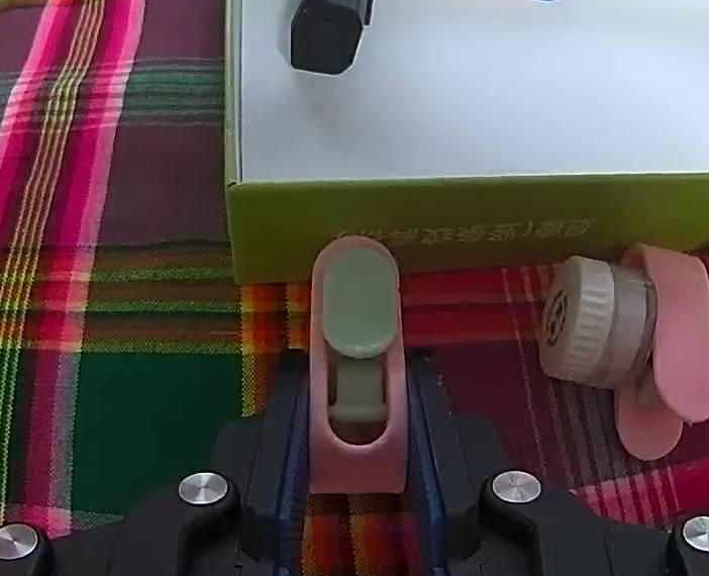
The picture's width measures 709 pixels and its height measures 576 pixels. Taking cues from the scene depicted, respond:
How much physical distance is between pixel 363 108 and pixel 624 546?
0.134 meters

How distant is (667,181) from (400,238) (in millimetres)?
62

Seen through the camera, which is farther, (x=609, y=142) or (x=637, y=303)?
(x=609, y=142)

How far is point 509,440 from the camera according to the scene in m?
0.129

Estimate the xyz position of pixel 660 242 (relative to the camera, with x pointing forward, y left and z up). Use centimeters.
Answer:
(15.0, -8.1, 1.0)

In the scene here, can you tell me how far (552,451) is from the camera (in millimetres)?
129

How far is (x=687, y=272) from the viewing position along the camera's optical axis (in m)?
0.130

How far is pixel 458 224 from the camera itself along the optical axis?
12.9cm

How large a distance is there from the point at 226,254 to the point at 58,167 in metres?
0.056

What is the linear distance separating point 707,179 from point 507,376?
0.066 meters

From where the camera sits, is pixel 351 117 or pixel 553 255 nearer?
pixel 553 255

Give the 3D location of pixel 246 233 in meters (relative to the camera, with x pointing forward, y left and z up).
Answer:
(0.122, 0.021, 0.011)

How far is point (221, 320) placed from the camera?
0.136 meters

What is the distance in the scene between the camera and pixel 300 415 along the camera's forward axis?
0.324 ft

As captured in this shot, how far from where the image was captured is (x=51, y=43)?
176 mm

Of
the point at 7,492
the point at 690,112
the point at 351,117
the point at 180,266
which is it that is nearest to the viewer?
the point at 7,492

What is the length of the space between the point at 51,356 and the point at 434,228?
0.090m

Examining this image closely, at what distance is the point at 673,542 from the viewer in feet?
0.224

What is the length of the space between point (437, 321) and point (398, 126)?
5.9 centimetres

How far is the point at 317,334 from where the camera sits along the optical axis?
4.53 inches

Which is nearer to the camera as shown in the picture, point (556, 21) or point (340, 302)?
point (340, 302)

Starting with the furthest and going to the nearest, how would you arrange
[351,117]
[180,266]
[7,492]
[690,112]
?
[690,112] > [351,117] > [180,266] > [7,492]

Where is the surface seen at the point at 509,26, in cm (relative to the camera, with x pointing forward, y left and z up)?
(19.7, -5.4, 8.9)
